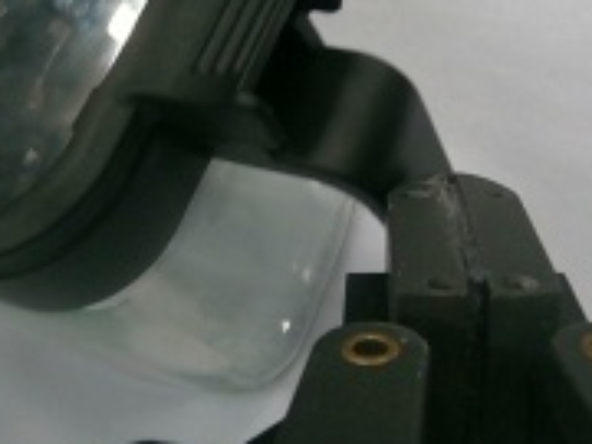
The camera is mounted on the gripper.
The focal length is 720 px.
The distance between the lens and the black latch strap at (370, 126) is 8.8 cm.
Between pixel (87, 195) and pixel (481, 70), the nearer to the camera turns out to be pixel (87, 195).
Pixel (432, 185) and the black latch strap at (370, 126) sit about 1.6 cm from each other.
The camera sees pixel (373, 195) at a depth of 9.5 cm.
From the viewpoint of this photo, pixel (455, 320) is 7.6 cm away.
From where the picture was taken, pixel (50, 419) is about 17.0 cm away.
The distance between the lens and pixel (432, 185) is 9.9 cm.
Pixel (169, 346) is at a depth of 16.8 cm.
